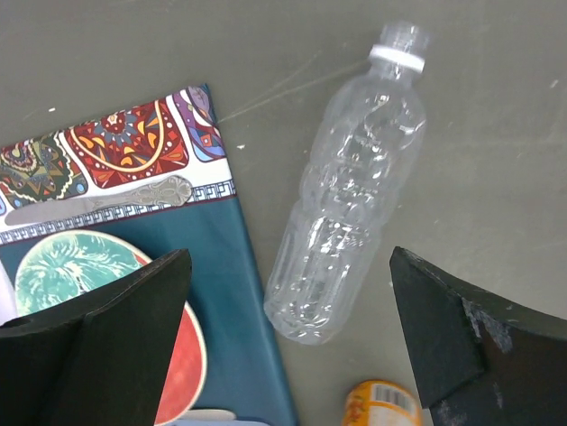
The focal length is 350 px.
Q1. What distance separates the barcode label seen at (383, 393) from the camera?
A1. about 0.29 m

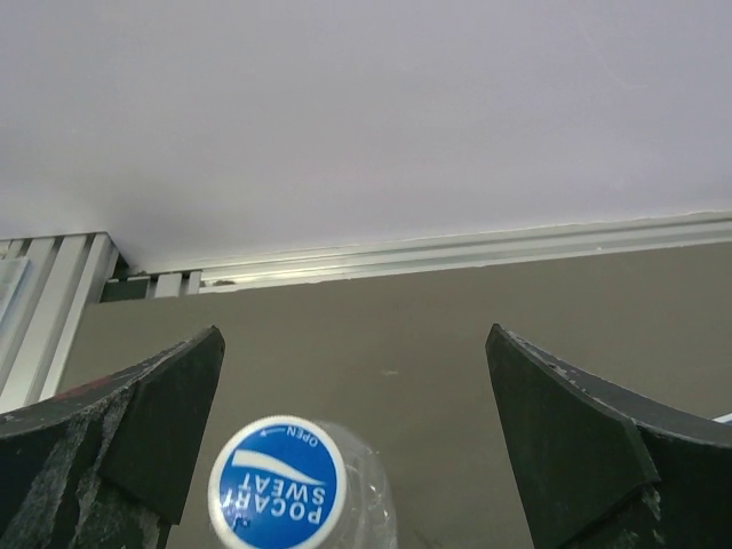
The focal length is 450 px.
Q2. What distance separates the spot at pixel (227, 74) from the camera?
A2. about 0.31 m

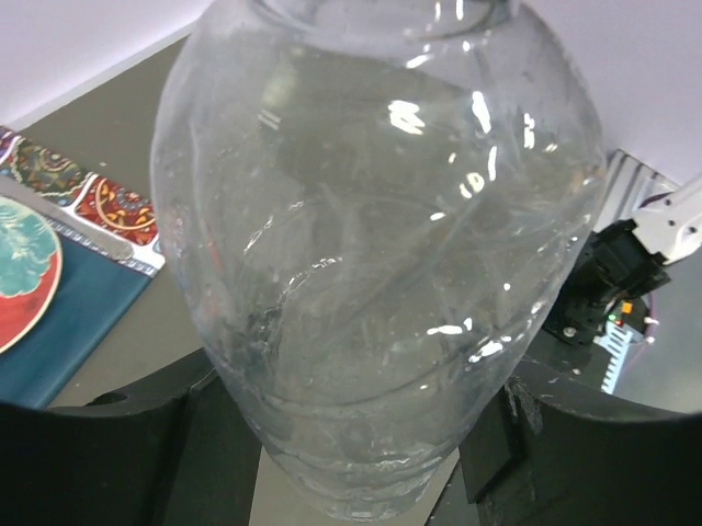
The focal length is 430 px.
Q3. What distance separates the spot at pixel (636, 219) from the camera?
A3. about 0.47 m

